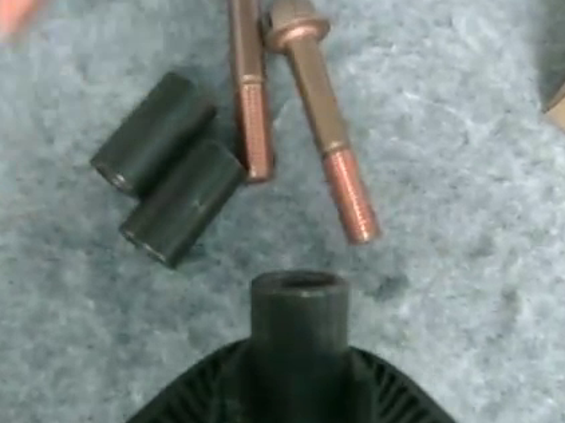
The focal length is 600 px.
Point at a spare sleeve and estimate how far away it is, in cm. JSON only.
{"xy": [151, 131], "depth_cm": 16.2}
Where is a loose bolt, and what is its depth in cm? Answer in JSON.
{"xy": [243, 52], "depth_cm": 17.7}
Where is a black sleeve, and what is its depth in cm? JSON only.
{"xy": [299, 313], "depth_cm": 11.1}
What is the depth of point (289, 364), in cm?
11.2
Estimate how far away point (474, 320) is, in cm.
17.7
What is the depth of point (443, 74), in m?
0.195
